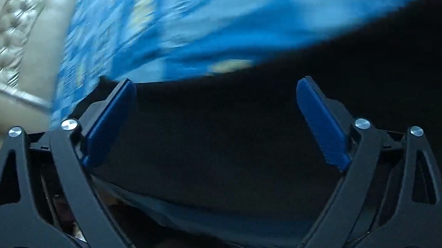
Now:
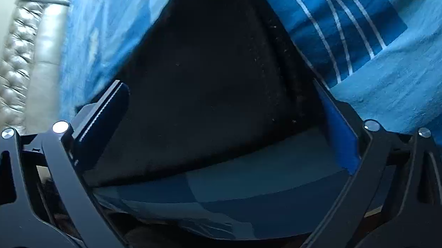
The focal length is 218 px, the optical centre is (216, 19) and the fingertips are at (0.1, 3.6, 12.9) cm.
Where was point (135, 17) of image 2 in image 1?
[259, 4]
